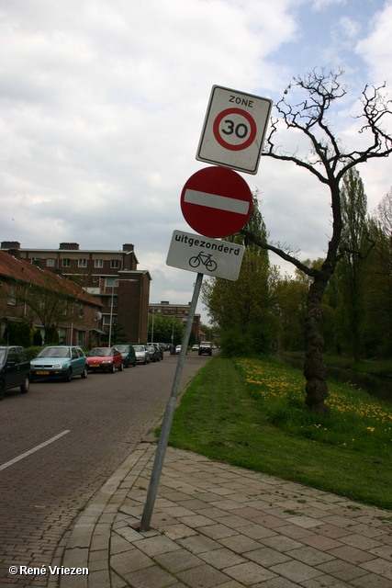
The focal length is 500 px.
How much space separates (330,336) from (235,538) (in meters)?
61.3

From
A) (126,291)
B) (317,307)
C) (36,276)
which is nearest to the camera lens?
(317,307)

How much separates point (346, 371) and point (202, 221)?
3946cm

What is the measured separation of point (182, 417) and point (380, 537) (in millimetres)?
6672

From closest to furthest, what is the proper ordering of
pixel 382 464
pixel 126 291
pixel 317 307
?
pixel 382 464, pixel 317 307, pixel 126 291

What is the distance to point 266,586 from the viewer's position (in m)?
3.10

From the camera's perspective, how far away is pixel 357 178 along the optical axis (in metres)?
47.0

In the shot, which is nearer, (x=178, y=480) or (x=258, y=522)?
(x=258, y=522)

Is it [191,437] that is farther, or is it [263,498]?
[191,437]

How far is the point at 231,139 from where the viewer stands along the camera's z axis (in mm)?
4352

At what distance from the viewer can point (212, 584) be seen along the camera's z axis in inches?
123

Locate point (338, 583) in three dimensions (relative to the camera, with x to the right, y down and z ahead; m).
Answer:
(0.90, 1.84, 3.18)

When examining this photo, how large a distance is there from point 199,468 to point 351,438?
11.0 ft

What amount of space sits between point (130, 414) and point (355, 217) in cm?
3852

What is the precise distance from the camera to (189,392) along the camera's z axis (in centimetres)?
1548

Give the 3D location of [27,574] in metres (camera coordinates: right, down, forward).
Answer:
(-1.16, 1.93, 3.44)

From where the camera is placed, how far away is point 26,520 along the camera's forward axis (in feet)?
14.9

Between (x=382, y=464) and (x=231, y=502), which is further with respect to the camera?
(x=382, y=464)

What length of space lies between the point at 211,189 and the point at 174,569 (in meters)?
2.87

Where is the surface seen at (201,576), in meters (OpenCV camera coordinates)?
(0.04, 1.81, 3.22)

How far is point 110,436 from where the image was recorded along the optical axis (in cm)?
903

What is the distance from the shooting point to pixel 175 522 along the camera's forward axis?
4.18 meters

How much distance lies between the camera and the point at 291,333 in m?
59.9
